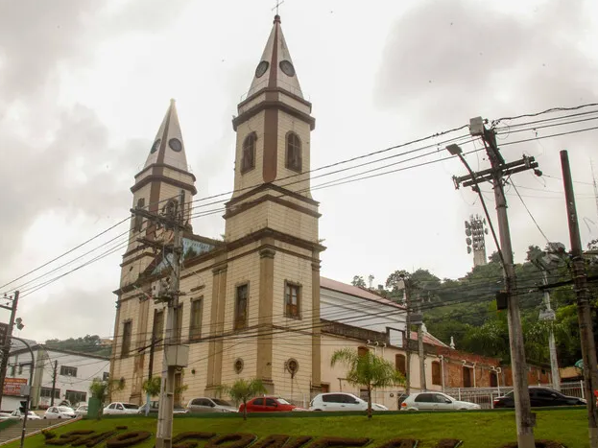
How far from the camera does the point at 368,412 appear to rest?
26.4 metres

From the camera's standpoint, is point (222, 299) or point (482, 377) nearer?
point (222, 299)

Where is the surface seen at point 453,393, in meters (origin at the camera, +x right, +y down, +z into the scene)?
(8.44, 9.30, 34.84)

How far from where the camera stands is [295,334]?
38.7 metres

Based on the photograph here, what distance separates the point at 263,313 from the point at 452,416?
15.8 metres

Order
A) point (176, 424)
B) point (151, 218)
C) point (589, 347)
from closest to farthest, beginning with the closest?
point (589, 347)
point (151, 218)
point (176, 424)

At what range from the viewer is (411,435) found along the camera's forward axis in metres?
22.9

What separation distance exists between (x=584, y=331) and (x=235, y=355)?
85.1 ft

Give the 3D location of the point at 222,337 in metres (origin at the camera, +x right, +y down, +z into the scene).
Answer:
(-4.86, 7.16, 39.69)

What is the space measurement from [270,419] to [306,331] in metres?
11.4

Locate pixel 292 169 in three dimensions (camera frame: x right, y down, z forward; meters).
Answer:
(-0.47, -3.73, 43.21)

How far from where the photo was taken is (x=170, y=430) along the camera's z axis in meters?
19.1

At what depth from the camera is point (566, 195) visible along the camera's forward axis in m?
17.9

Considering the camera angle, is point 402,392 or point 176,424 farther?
point 402,392

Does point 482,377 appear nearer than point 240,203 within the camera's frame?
No

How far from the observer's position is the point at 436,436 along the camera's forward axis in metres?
22.1

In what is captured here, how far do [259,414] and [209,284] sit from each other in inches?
620

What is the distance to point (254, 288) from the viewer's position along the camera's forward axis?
3923 cm

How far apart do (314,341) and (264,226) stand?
7906 mm

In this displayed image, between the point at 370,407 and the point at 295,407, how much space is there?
8840 millimetres

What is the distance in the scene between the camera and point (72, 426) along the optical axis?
123 feet

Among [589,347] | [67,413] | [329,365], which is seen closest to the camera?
[589,347]

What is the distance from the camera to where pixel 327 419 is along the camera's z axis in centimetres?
2675
